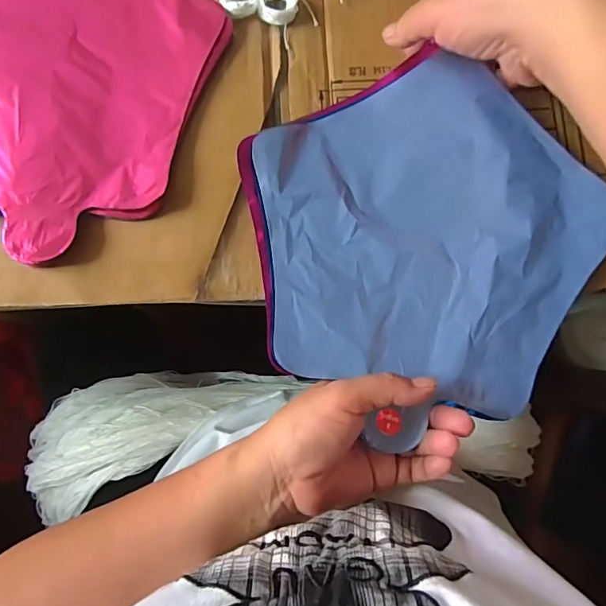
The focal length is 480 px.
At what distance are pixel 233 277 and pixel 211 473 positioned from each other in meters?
0.13

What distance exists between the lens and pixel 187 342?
73.6 cm

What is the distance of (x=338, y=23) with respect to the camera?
36.1 centimetres

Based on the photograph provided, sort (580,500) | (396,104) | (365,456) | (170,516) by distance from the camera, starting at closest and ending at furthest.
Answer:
(170,516) → (365,456) → (396,104) → (580,500)

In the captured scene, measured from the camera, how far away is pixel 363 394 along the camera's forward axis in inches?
10.93

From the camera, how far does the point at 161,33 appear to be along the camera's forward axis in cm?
34.5

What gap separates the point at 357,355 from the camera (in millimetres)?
312

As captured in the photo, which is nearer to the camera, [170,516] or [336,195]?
[170,516]

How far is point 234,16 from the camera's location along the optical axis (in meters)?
0.35

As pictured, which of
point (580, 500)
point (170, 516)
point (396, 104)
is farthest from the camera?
point (580, 500)

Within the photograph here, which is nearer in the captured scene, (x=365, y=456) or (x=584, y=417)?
(x=365, y=456)

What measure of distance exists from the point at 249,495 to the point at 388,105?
0.28m

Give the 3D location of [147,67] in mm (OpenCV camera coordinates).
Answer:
(-113, -172, 339)

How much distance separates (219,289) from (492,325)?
0.18 m

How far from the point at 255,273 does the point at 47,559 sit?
209 millimetres

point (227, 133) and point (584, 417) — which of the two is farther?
point (584, 417)

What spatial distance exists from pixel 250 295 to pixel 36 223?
0.15 m

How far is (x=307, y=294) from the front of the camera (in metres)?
0.32

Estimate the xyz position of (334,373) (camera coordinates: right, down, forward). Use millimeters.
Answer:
(19, 44, 307)

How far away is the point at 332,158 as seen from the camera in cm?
33.9

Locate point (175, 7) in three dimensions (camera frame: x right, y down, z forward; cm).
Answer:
(-9.5, -21.9, 34.7)

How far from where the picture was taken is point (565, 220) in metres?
0.34

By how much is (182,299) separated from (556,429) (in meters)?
0.57
